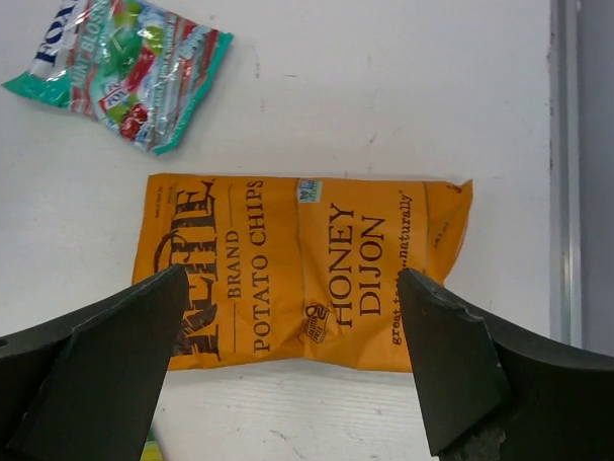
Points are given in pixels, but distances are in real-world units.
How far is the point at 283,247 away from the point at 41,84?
0.258m

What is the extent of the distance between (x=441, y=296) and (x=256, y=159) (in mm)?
279

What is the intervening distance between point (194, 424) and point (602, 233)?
404mm

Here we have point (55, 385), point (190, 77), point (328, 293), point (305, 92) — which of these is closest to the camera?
point (55, 385)

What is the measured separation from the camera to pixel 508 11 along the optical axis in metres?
0.378

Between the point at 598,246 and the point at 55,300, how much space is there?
497mm

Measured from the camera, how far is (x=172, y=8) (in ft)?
1.251

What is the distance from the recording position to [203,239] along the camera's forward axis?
0.319 meters

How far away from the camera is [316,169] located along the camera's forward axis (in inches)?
14.25

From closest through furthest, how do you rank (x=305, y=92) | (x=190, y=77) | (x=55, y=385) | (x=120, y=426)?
(x=55, y=385) → (x=120, y=426) → (x=190, y=77) → (x=305, y=92)

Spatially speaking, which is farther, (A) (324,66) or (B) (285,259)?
(A) (324,66)

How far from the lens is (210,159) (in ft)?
1.194

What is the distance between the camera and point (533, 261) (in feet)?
1.150

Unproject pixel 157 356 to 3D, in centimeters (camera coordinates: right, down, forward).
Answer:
(-4.6, 3.8, 12.1)

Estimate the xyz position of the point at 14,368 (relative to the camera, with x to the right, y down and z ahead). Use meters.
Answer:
(-0.047, 0.022, 0.063)

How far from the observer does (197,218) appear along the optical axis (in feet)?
1.054

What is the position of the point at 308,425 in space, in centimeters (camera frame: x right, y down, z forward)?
(0.1, 16.6, 33.7)

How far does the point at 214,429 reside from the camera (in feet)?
1.106

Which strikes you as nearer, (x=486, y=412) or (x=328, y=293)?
(x=486, y=412)

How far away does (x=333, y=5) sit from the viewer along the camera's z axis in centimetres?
38.0

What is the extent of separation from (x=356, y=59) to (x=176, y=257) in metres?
0.244

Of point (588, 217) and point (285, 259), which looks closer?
point (285, 259)

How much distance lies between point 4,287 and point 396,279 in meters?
0.343
